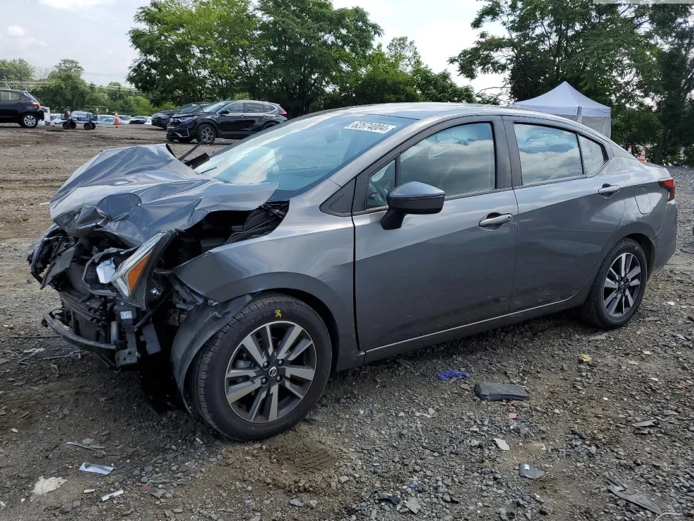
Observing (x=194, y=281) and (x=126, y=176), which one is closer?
(x=194, y=281)

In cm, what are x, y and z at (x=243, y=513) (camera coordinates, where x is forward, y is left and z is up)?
(267, 45, -108)

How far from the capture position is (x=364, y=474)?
2.96 m

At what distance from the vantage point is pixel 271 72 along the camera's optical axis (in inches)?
1589

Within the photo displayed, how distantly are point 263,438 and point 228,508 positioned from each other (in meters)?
0.51

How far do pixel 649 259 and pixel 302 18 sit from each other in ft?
131

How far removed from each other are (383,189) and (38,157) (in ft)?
47.4

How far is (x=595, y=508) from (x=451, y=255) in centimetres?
150

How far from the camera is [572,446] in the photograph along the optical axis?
3244mm

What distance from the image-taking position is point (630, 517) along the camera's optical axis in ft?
8.85

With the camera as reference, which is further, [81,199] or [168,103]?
[168,103]

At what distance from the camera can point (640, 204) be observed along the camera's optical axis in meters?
4.69

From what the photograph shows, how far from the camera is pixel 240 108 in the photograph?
23526 millimetres

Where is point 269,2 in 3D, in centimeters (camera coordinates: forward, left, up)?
(4093, 512, 1697)

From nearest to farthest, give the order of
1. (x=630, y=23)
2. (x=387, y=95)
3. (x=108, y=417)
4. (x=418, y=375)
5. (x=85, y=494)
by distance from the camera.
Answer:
(x=85, y=494) → (x=108, y=417) → (x=418, y=375) → (x=630, y=23) → (x=387, y=95)

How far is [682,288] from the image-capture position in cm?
597

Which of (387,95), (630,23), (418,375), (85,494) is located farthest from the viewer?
(387,95)

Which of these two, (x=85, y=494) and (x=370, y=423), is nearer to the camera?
(x=85, y=494)

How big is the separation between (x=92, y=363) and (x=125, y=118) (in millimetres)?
56742

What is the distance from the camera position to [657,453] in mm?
3175

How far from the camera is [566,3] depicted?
33123mm

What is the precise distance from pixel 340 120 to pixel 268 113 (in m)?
20.6

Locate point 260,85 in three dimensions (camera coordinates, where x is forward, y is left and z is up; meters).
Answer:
(41.95, 5.86, 11.80)
